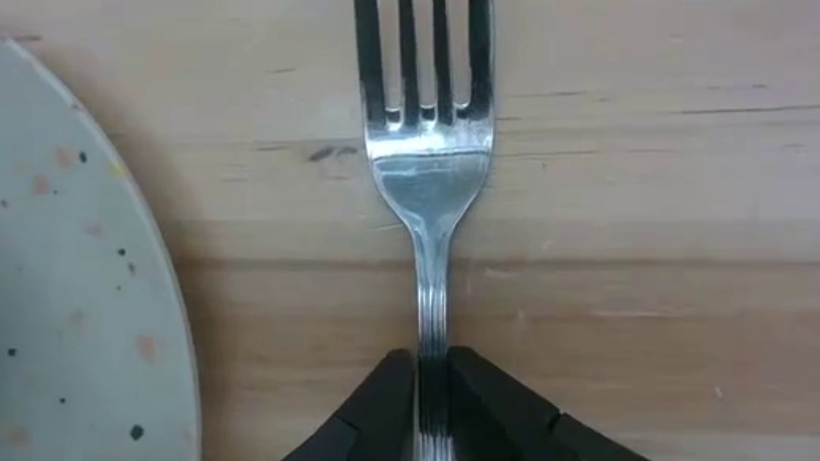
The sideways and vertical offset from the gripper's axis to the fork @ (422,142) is 0.3 centimeters left and 4.6 centimeters up.
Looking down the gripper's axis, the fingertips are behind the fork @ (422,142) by 0.6 centimeters.
